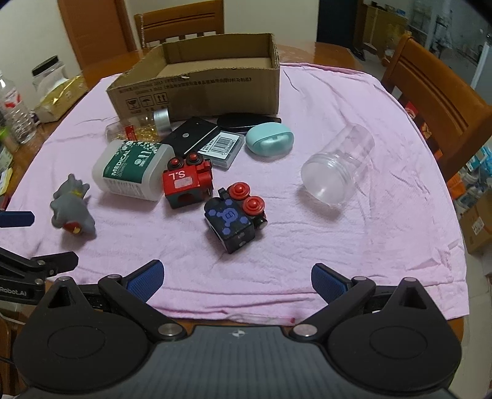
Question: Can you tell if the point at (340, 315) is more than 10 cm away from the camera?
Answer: no

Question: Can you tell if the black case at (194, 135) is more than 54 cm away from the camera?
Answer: no

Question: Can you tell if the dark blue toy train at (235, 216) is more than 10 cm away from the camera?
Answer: yes

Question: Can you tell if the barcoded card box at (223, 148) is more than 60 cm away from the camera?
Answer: no

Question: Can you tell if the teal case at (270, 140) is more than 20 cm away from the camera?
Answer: yes

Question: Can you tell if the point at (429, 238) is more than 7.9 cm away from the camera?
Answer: yes

